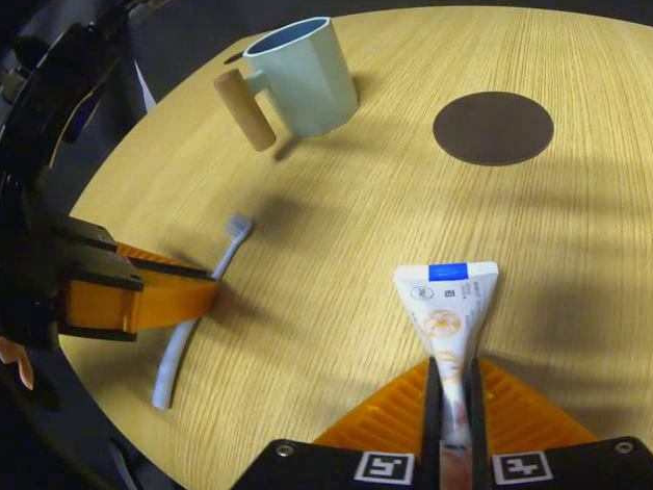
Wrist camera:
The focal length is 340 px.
distance from camera to the cup @ (x=302, y=76) (inches)? Just the number.
8.8
How far away from the viewer does the white toothpaste tube @ (x=448, y=303) sit (inches)? Just the number.
5.5
Point (x=536, y=335) or point (x=226, y=114): which one is farther away from the camera?
point (x=226, y=114)
Next: point (x=599, y=316) or point (x=305, y=159), which is closer to the camera?
point (x=599, y=316)
